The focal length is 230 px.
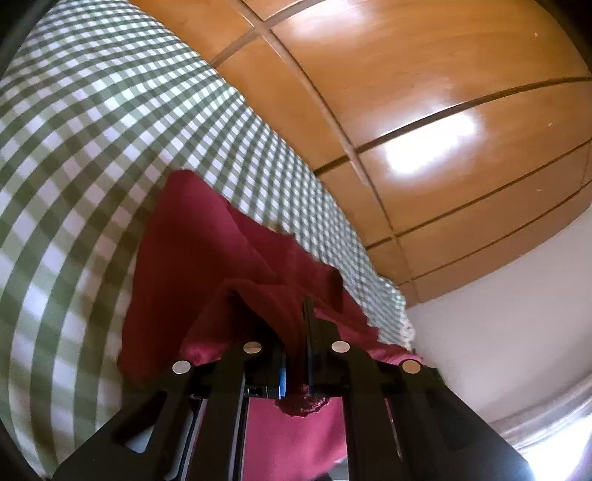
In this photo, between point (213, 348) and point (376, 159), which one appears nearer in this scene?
point (213, 348)

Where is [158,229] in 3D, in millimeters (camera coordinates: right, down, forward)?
(-90, -12, 130)

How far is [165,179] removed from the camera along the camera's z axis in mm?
170

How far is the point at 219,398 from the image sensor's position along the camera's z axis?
5.3cm

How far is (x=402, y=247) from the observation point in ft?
2.691

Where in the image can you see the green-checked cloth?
(74, 148)

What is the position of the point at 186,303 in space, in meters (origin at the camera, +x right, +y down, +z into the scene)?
(-0.068, 0.034, 0.128)

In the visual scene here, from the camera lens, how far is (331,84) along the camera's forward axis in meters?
0.389

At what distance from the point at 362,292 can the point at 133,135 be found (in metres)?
0.554

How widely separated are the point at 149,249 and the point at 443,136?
65.8cm

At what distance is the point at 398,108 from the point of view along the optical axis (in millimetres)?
422

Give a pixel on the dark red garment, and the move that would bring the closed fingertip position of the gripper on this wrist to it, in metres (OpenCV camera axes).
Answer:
(207, 259), offset (-0.060, -0.027, 0.018)

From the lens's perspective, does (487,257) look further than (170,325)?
Yes

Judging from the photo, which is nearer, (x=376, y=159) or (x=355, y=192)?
(x=376, y=159)

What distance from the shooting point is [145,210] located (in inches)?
5.67

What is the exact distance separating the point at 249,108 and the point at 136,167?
0.302 m

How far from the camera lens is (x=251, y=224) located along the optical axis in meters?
0.253

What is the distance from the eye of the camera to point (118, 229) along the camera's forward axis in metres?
0.118

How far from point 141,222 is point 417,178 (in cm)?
65.9
